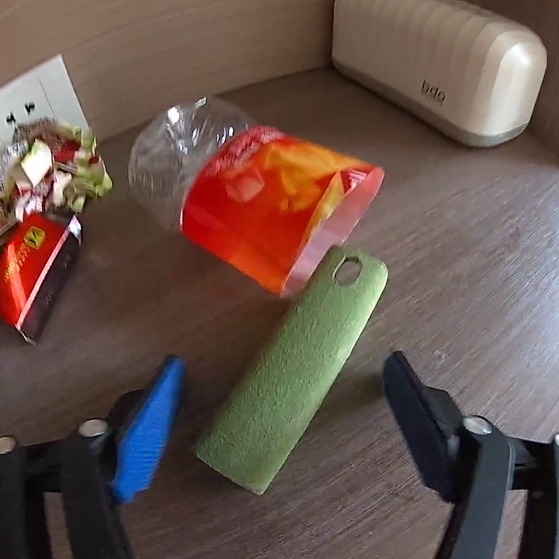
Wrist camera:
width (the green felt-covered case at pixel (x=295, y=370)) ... 0.025 m
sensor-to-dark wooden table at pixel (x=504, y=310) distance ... 0.134 m
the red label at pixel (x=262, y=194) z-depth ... 0.118 m
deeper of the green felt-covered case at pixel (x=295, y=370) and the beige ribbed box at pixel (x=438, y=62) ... The beige ribbed box
